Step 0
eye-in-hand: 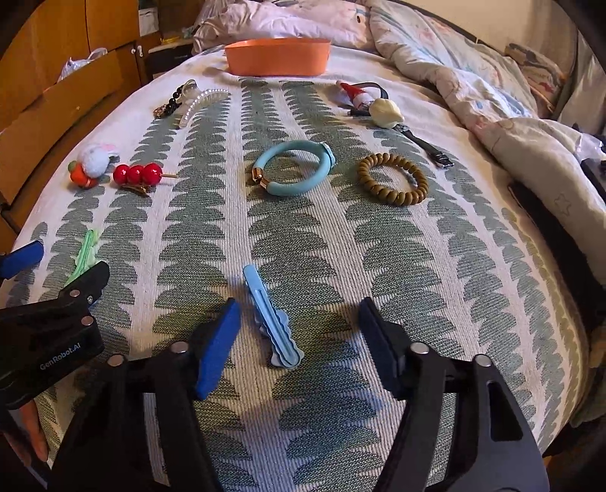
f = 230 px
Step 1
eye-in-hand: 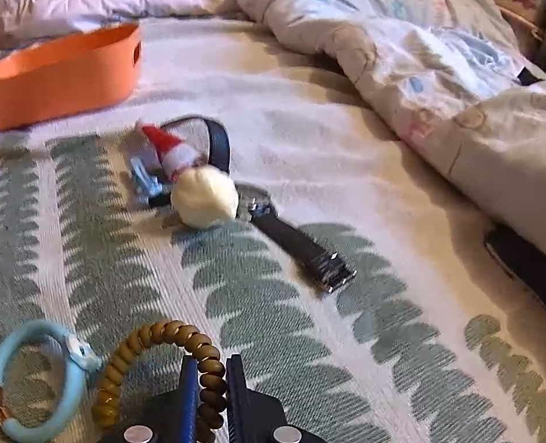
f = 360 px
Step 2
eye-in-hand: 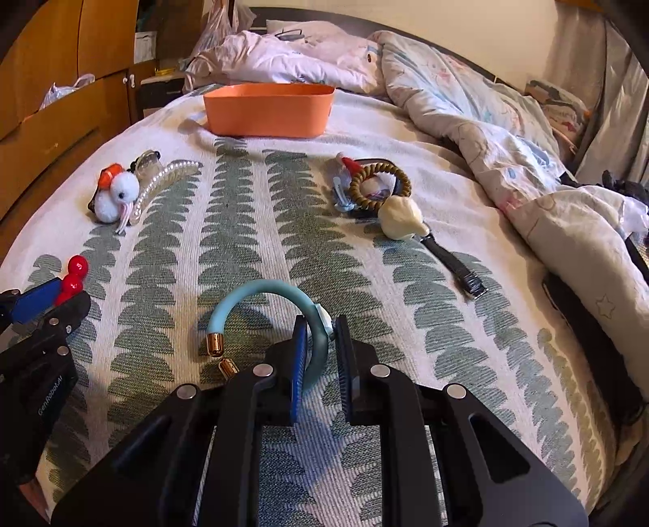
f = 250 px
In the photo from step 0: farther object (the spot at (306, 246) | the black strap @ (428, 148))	black strap @ (428, 148)
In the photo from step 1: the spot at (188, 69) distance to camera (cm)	43.8
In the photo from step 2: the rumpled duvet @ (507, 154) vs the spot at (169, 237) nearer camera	spot at (169, 237)
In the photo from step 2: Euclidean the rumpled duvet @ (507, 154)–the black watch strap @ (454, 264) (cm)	32.7
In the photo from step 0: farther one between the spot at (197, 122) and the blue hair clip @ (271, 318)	spot at (197, 122)
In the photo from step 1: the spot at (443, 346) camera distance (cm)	16.9
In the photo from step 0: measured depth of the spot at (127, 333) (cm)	10.3
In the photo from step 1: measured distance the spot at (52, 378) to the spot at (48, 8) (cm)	80.9
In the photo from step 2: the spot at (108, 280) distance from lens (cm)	14.0
